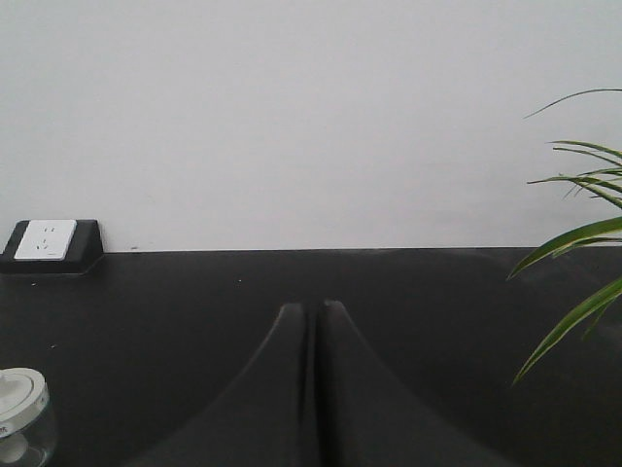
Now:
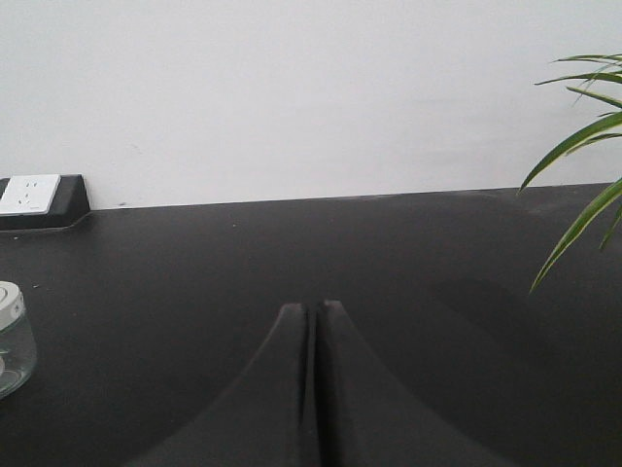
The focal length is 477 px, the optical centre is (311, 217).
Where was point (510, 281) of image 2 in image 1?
[497, 366]
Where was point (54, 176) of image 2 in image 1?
[71, 222]
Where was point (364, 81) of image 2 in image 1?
[370, 143]
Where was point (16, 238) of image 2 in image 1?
[33, 285]
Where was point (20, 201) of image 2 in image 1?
[38, 247]
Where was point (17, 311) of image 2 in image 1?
[42, 403]
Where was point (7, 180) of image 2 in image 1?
[25, 223]
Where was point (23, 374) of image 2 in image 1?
[46, 453]
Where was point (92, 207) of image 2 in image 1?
[106, 250]
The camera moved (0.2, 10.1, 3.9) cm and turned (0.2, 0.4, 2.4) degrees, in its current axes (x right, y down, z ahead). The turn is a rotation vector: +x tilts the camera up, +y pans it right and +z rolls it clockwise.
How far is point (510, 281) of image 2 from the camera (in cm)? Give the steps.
In image 1: (497, 366)
Lens distortion: small
Corrected for the turn = (497, 366) rotated by (-0.2, -0.4, -2.4) degrees = (499, 360)
Shift in y = 360 - 281 = 79 px
Pixels from centre = 360 - 217 = 143 px
Depth = (focal length * move down - pixels from centre * move ahead) / shift = (477 * 10.1 - 143 * 3.9) / 79 = (4817.7 - 557.7) / 79 = 4260 / 79 = 53.9 cm
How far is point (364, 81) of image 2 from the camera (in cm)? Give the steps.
In image 1: (370, 143)
Lens distortion: small
Corrected for the turn = (370, 143) rotated by (-0.2, -0.4, -2.4) degrees = (363, 142)
Shift in y = 142 - 81 = 61 px
Pixels from centre = 142 - 217 = -75 px
Depth = (focal length * move down - pixels from centre * move ahead) / shift = (477 * 10.1 - (-75) * 3.9) / 61 = (4817.7 - (-292.5)) / 61 = 5110.2 / 61 = 83.8 cm
